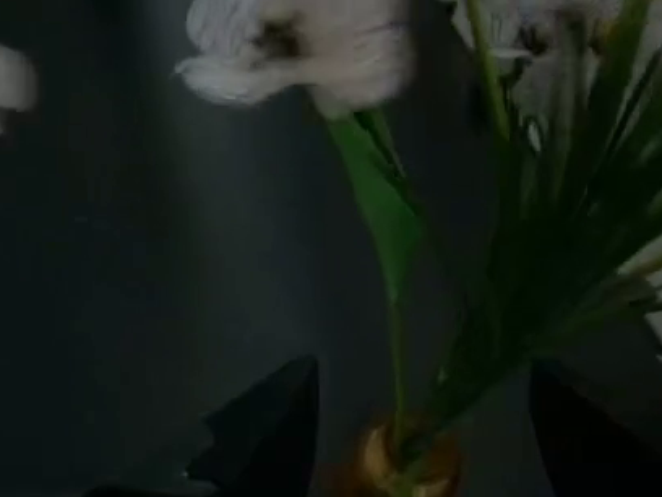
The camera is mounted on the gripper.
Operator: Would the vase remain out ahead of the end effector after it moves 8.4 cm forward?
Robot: yes
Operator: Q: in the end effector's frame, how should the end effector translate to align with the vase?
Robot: 2.2 cm to the left, 15.2 cm down
